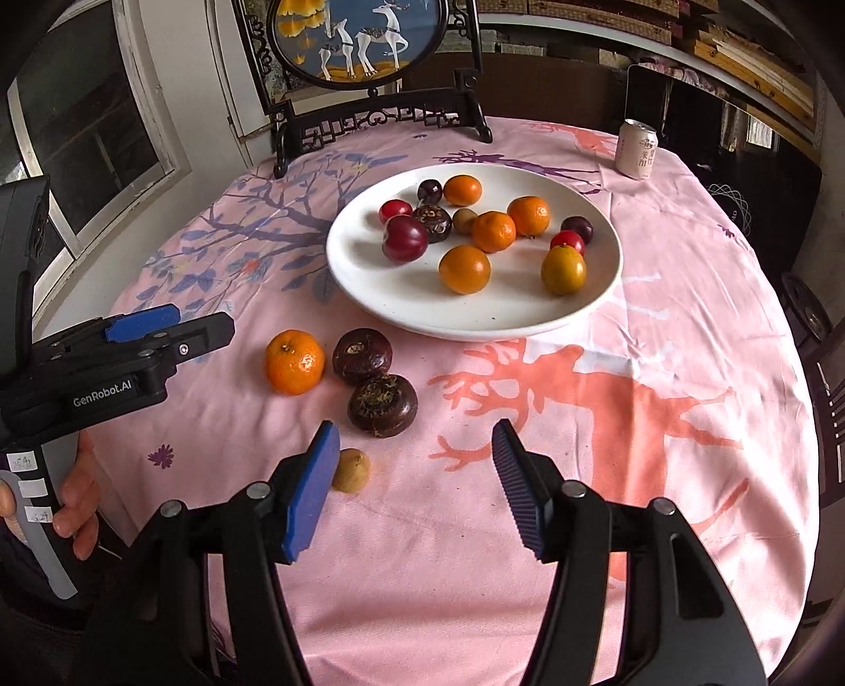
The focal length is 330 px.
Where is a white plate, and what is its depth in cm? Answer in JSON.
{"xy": [402, 302], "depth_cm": 24.6}
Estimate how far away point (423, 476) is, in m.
0.174
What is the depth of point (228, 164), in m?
1.127
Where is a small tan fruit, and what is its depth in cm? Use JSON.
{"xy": [350, 469], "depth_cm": 16.2}
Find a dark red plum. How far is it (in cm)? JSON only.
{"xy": [403, 239], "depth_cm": 24.4}
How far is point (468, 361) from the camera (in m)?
0.215
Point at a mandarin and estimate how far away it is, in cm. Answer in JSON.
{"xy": [294, 362], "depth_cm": 19.6}
